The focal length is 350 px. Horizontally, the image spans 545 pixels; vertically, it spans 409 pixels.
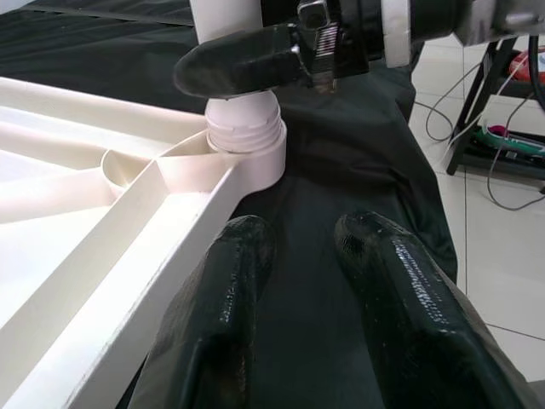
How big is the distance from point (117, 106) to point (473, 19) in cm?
21.8

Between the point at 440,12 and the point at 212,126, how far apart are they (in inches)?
5.15

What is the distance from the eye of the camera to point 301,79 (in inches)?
6.09

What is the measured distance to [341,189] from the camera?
256 mm

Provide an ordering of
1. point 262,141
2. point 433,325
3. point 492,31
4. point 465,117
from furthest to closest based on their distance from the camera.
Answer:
point 465,117 > point 262,141 > point 492,31 > point 433,325

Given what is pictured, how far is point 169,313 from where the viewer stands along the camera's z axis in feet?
0.21

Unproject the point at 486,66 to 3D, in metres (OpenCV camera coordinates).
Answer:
(0.520, -0.343, 0.851)

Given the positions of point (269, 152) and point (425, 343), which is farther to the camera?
point (269, 152)

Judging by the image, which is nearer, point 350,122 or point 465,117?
point 350,122

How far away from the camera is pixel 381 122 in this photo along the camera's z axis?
286 mm

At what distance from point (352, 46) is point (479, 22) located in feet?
0.16

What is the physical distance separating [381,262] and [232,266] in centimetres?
3.1

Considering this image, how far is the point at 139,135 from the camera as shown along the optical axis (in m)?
0.25

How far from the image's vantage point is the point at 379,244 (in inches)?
2.96

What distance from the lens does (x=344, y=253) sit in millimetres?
92

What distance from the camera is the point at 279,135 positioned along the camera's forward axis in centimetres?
23.1

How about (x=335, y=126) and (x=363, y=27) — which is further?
(x=335, y=126)

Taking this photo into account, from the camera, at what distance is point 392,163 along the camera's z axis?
26.6 centimetres

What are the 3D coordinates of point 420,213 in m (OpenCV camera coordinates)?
(0.102, 0.006, 0.246)

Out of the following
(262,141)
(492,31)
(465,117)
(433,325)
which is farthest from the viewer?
(465,117)

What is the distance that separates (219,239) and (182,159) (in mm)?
145

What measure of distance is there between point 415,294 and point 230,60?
0.13m

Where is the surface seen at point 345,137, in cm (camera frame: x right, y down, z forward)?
(5.6, -5.5, 28.4)
